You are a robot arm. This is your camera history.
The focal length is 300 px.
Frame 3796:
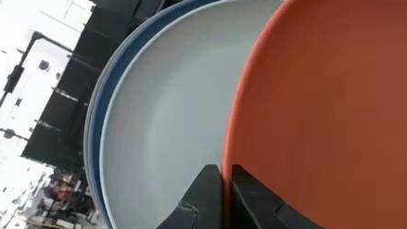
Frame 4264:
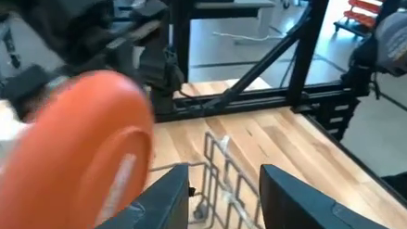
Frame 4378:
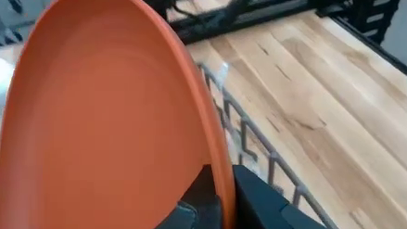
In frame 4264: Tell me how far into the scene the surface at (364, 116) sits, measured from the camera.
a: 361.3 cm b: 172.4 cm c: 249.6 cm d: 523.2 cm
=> c
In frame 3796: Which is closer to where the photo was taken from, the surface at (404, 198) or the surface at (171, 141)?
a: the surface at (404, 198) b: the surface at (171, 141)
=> a
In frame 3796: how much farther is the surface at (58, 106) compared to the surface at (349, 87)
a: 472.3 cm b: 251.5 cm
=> b
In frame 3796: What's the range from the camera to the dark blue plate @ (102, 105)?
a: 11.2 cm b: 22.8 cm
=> b
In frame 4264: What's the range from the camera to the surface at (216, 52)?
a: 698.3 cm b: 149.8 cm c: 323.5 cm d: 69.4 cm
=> c
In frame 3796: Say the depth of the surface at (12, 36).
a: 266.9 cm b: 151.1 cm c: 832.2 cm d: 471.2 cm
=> a
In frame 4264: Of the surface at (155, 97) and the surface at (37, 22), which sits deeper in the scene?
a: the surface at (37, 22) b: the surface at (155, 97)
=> b
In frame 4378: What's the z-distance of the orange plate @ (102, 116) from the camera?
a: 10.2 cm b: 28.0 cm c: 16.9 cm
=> c
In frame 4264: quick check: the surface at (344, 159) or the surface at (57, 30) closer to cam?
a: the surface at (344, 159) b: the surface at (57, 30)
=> b
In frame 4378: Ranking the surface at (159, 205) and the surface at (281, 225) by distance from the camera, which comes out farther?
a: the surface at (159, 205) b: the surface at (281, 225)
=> a
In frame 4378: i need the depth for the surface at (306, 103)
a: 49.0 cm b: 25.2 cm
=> a
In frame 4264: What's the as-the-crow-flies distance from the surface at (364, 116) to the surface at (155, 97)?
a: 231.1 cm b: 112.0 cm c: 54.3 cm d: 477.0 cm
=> a
